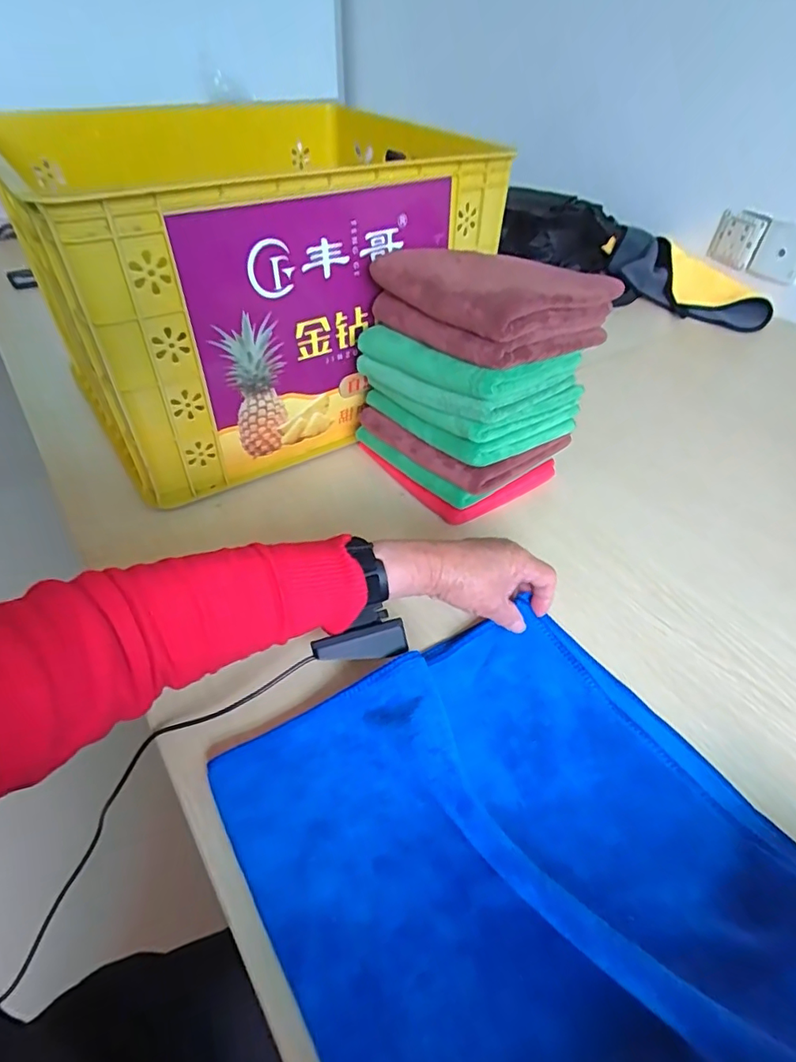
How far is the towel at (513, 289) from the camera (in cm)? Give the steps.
Edge pixels: (370, 273), (607, 315)
Physical size: about 22.1 cm
Size in pixels = sqrt((607 - 370)^2 + (315 - 273)^2) = 241 px
Focal length: about 530 px
Depth = focal length * physical size / size in pixels = 530 * 22.1 / 241 = 48.6 cm
